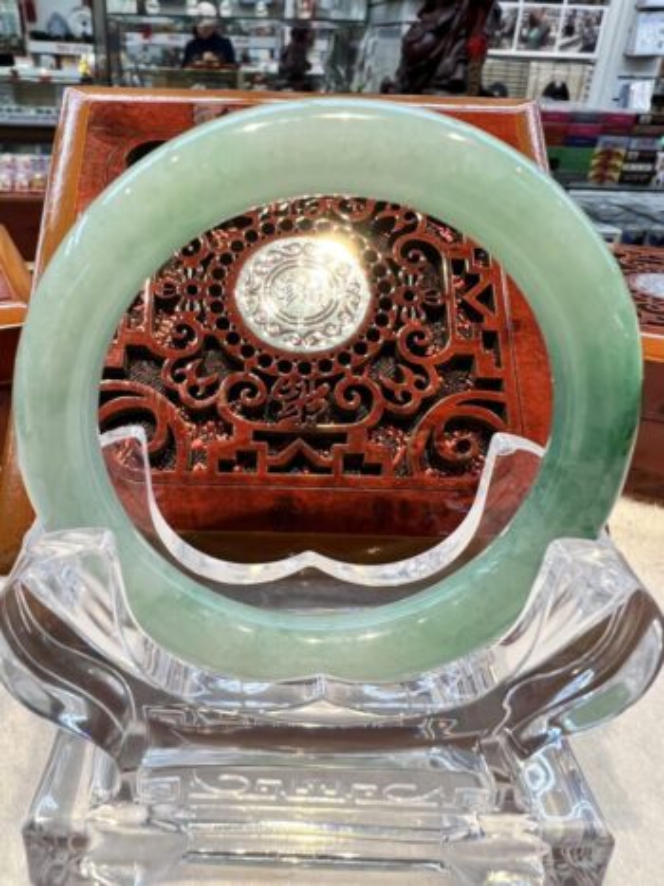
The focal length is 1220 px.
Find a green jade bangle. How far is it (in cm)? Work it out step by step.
Pixel: (289, 173)
Endpoints: (16, 384), (636, 355)
Size in pixels = sqrt((636 - 16)^2 + (384 - 355)^2) = 621 px
Physical size ≈ 7.5 cm
Depth = focal length * physical size / size in pixels = 1220 * 7.5 / 621 = 14.7 cm
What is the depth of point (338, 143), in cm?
14.4
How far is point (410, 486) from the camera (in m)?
0.20
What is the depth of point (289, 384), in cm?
20.2
